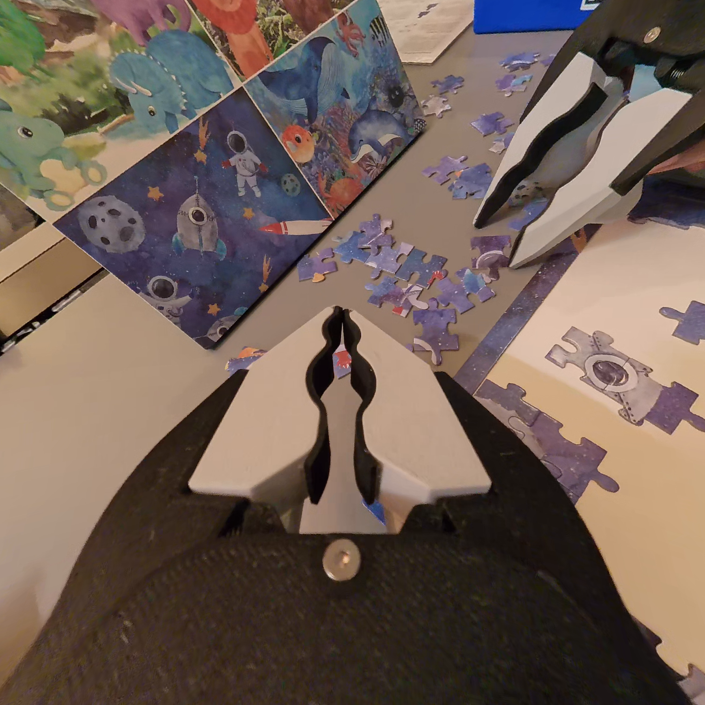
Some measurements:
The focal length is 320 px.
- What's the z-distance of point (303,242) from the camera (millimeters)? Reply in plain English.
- In camera coordinates, point (303,242) has a depth of 259 millimeters.
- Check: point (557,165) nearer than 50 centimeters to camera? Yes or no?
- yes
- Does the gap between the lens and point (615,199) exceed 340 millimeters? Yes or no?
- no
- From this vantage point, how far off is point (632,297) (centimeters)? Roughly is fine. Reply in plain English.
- The camera sees point (632,297) at a depth of 19 centimeters.
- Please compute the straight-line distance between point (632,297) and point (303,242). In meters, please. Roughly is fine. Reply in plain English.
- The direct distance between point (632,297) and point (303,242) works out to 0.23 meters.
